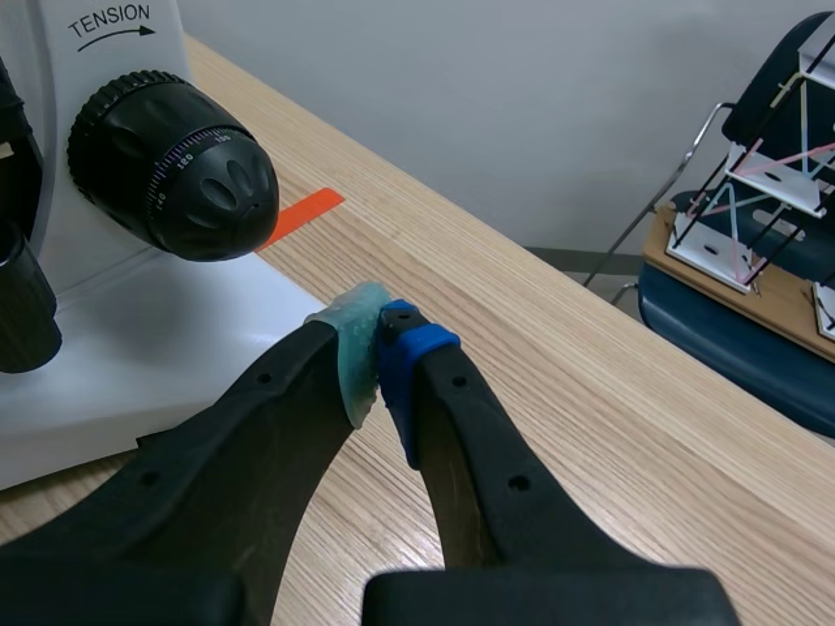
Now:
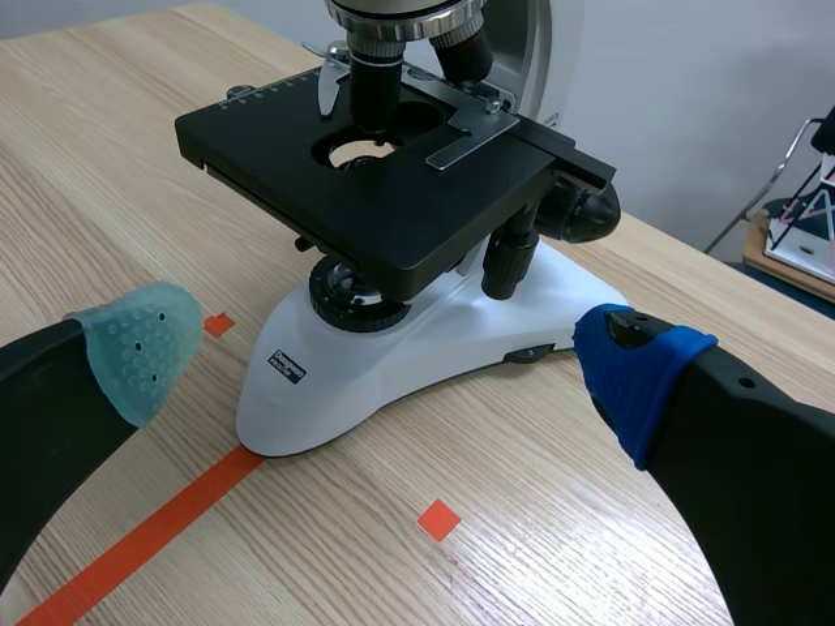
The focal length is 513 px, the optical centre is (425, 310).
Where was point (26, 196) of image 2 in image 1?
out of view
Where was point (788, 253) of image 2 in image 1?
[690, 252]
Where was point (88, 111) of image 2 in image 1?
out of view
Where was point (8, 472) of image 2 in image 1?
on the gripper
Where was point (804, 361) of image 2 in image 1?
[648, 424]
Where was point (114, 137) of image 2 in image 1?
out of view
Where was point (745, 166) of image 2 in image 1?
[655, 153]
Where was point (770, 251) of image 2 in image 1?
[672, 249]
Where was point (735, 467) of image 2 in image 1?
on the gripper
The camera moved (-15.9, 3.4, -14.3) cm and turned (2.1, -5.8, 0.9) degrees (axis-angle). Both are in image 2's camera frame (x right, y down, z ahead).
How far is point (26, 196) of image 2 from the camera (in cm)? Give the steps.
In image 1: out of view, so can't triangulate
Depth by eye ≈ 44.7 cm
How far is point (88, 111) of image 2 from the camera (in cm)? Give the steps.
In image 1: out of view, so can't triangulate
Depth by eye ≈ 54.7 cm
